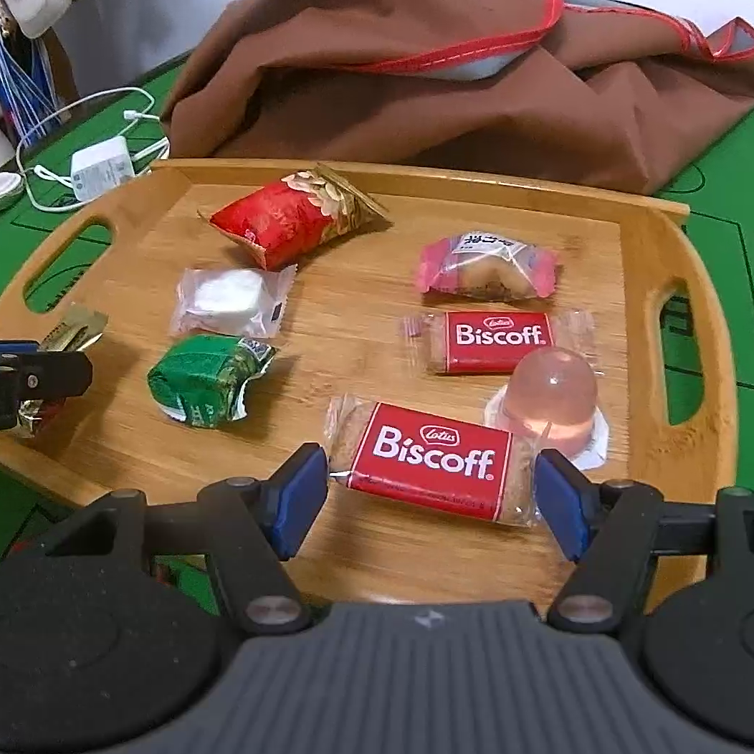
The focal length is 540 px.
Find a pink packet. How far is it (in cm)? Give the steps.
Position in the image: (488, 266)
Edge pixels: (421, 259), (558, 273)
Size in pixels = √((558 − 421)² + (273 − 259)²) = 138 px
Physical size ≈ 6.6 cm
Depth = focal length × physical size / size in pixels = 540 × 6.6 / 138 = 25.8 cm
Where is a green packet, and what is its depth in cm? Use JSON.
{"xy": [205, 376], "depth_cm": 19.0}
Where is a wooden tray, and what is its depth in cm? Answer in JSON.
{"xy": [684, 249], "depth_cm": 23.7}
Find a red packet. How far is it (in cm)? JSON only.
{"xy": [288, 219], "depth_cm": 25.8}
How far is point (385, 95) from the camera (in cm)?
30.7
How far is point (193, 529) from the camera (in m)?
0.083
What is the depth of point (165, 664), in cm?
4.3
